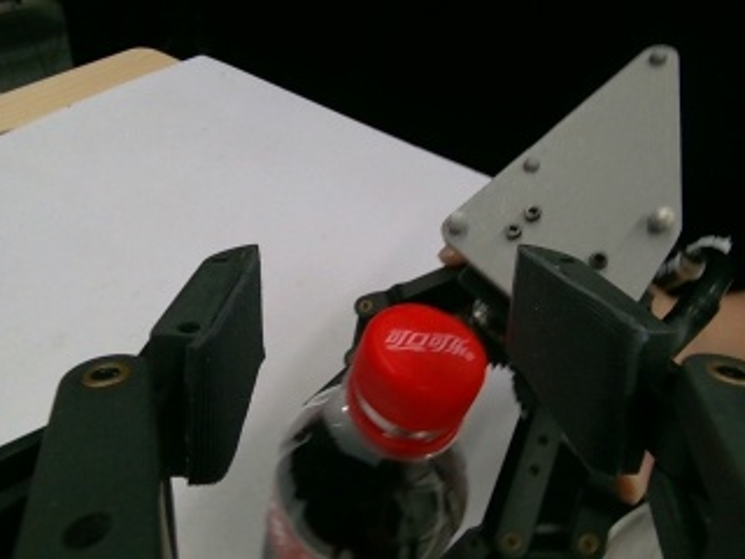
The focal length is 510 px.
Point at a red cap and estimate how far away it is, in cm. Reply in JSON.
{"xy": [420, 359], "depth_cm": 11.9}
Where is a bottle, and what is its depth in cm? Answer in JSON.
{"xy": [369, 492], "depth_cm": 13.4}
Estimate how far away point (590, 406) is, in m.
0.082
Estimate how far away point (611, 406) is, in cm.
7.7
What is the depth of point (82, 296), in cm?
34.6
